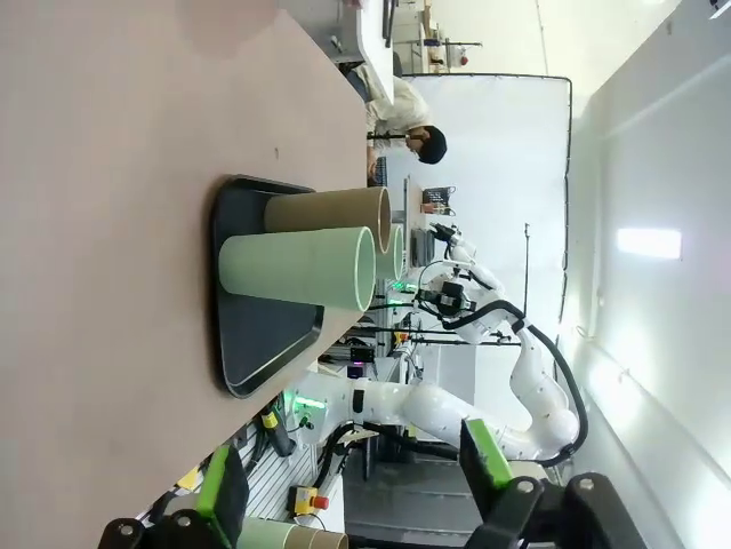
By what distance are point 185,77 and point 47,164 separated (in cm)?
18.0

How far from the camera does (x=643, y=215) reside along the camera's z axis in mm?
2683

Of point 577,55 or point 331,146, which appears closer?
point 331,146

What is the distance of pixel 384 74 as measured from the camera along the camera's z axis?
4.575 feet

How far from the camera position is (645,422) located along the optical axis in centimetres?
243.0

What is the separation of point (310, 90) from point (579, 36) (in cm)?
427.5

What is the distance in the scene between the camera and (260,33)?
0.46m

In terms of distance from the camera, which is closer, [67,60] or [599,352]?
[67,60]

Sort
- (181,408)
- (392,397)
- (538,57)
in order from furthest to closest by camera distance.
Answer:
1. (538,57)
2. (392,397)
3. (181,408)

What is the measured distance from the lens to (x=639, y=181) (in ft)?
8.93

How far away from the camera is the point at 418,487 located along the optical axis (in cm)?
323.5

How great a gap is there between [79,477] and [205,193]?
288 mm

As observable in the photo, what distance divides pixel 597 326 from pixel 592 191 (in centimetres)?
126.5

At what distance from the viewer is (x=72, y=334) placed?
0.24 meters

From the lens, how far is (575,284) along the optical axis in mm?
3500

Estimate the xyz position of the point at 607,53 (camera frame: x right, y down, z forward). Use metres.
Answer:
(2.619, -2.418, 3.332)

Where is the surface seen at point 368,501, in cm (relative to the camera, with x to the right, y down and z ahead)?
(8.5, 179.9, 310.7)

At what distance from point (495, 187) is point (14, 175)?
336.7 cm

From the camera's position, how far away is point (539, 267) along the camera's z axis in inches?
128.86

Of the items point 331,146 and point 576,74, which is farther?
point 576,74

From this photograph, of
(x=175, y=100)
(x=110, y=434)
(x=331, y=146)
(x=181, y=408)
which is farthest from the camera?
(x=331, y=146)

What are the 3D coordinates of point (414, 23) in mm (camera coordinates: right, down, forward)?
(551, -2557, 3516)

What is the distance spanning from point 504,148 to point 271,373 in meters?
3.14
